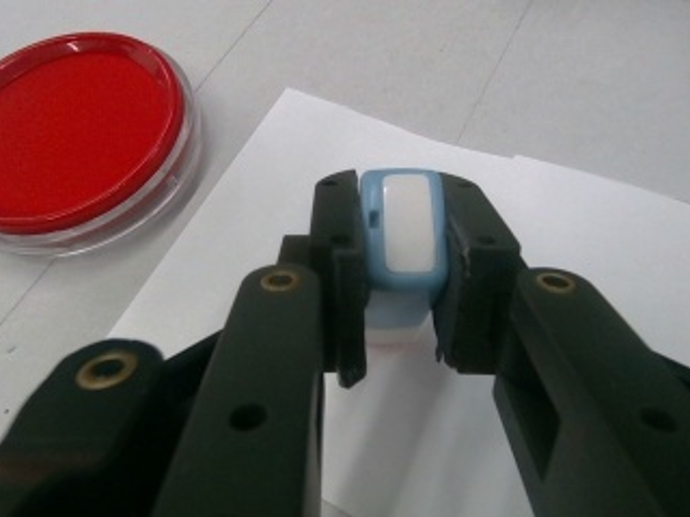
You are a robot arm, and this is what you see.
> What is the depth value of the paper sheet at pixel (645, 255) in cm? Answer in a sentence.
The image puts the paper sheet at pixel (645, 255) at a depth of 12.4 cm.
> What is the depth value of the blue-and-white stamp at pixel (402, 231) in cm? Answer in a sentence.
The image puts the blue-and-white stamp at pixel (402, 231) at a depth of 9.7 cm.
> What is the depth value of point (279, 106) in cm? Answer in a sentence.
The image puts point (279, 106) at a depth of 16.0 cm.
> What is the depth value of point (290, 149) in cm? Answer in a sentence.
The image puts point (290, 149) at a depth of 15.1 cm.
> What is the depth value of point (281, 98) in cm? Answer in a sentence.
The image puts point (281, 98) at a depth of 16.1 cm.
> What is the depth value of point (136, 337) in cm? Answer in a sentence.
The image puts point (136, 337) at a depth of 12.8 cm.
